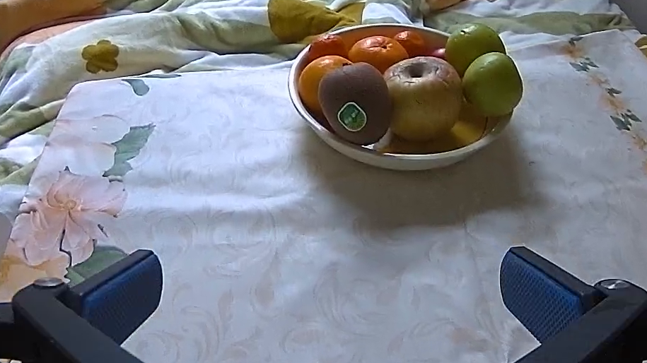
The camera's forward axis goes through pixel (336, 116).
quick one: x, y, z of the yellowish apple from the camera in millimeters? axes x right, y down, z forward. 70, -27, 395
position of the kiwi wrt camera, x right, y down, z forward, units millimeters? 17, -22, 375
